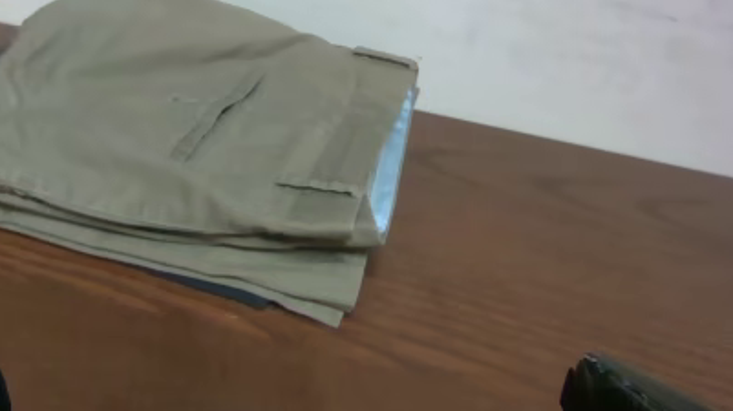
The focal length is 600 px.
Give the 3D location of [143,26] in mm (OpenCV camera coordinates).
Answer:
(-166, -133, 419)

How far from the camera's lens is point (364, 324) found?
1.138 ft

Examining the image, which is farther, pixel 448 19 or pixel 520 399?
pixel 448 19

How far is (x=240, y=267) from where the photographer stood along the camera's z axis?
0.33 meters

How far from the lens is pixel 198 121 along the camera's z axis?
37.1 cm

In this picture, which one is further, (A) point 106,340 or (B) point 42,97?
(B) point 42,97

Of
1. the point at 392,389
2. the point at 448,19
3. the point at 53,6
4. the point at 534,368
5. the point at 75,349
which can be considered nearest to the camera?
the point at 75,349

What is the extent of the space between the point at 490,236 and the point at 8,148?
33.1 centimetres

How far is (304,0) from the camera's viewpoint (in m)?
0.56

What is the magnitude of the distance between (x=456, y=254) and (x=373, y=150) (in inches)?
3.80

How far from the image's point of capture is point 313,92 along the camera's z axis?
16.67 inches

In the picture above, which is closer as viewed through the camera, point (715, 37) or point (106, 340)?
point (106, 340)

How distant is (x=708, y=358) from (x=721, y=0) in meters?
0.33

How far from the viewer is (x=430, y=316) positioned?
36.5cm

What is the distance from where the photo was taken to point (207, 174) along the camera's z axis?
0.33 meters

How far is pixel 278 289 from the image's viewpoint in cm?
32.8

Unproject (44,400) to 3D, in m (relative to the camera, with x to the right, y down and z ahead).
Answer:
(-0.145, 0.089, 0.254)

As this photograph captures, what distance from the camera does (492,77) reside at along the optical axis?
0.59 metres

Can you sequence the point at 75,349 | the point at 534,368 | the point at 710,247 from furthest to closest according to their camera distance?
the point at 710,247
the point at 534,368
the point at 75,349

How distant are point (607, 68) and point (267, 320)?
0.43m

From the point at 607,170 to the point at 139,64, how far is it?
441mm

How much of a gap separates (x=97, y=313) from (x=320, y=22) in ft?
1.21

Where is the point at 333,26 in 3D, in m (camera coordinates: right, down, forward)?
(-0.033, -0.174, 0.571)
